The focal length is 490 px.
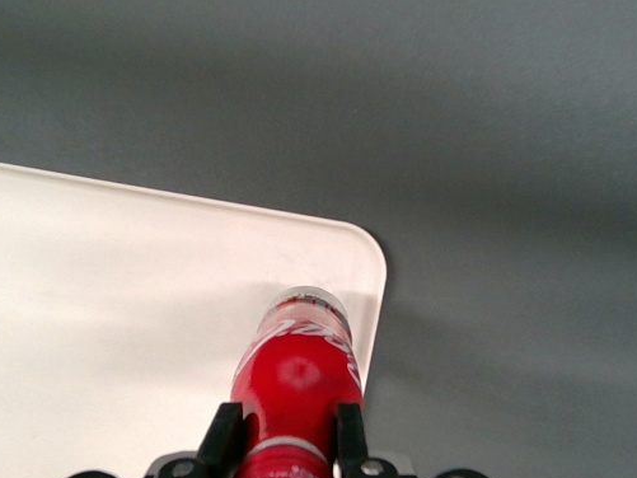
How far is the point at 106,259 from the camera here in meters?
0.34

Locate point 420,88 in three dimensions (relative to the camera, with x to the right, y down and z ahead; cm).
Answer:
(6.7, -9.9, 32.7)

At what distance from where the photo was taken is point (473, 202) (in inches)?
12.98

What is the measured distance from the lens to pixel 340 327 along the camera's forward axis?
0.701 ft

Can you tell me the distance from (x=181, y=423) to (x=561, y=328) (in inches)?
10.85

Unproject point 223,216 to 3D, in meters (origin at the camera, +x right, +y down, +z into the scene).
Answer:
(-0.065, -0.015, 0.337)

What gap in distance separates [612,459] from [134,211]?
0.38 metres

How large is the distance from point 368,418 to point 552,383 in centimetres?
13.0

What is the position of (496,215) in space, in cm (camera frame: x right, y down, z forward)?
(11.9, -1.5, 33.0)

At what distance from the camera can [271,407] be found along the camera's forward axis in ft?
0.46

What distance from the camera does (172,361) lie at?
1.129 feet

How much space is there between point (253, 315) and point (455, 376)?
0.482 feet

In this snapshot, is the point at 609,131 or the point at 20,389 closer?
the point at 609,131

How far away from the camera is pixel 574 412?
33.5cm

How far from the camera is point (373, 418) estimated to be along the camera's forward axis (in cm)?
34.1

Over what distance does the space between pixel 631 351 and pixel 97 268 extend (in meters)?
0.38

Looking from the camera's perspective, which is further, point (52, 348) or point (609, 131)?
point (52, 348)

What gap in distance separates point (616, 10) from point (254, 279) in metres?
0.29

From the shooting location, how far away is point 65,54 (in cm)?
33.5

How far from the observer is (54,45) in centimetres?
33.5
